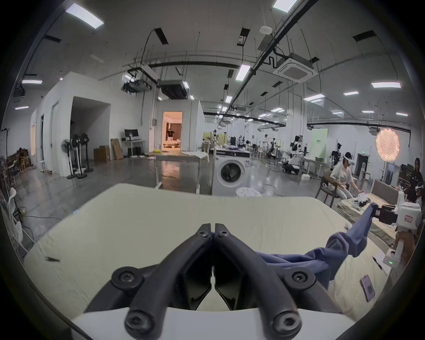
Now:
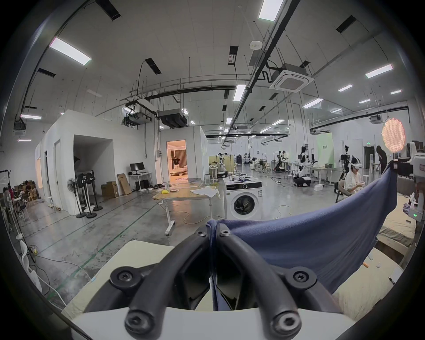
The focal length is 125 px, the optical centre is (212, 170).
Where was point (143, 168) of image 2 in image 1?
[137, 135]
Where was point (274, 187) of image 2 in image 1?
[263, 169]
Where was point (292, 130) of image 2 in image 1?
[289, 120]
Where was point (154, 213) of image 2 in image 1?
[144, 175]
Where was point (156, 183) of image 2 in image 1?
[148, 151]
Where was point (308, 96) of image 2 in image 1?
[312, 91]
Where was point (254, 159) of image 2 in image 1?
[248, 142]
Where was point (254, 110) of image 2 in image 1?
[256, 94]
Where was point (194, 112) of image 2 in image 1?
[195, 87]
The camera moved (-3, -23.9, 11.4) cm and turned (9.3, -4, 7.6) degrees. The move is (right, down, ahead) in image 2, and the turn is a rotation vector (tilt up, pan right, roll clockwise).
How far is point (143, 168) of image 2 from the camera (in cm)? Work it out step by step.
Match in image 1: (137, 135)
Lens distortion: too large to triangulate
Estimated depth ≈ 535.8 cm
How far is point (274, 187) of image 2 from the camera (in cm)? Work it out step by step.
Match in image 1: (263, 169)
Lens distortion: too large to triangulate
Estimated depth ≈ 451.1 cm
